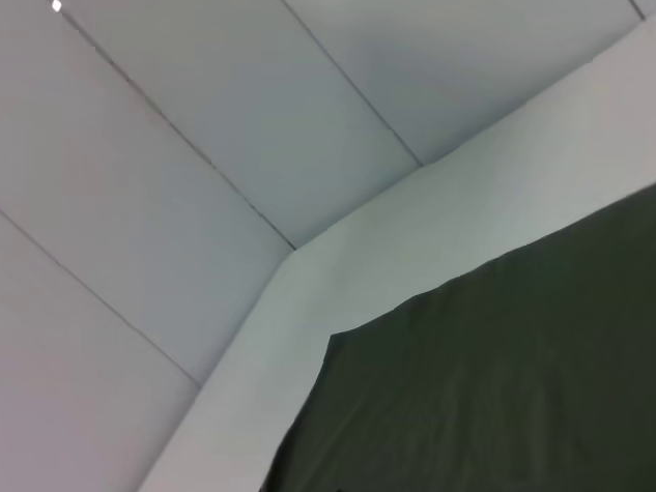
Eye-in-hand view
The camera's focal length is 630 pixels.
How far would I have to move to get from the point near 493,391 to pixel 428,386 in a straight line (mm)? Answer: 83 mm.
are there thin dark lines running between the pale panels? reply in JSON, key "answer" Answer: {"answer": "yes"}
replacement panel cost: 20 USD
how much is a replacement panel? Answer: 20 USD
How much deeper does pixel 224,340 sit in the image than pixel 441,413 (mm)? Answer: 672 mm.
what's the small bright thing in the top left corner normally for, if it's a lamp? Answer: giving light
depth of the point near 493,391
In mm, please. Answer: 483 mm.
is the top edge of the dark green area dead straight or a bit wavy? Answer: a bit wavy
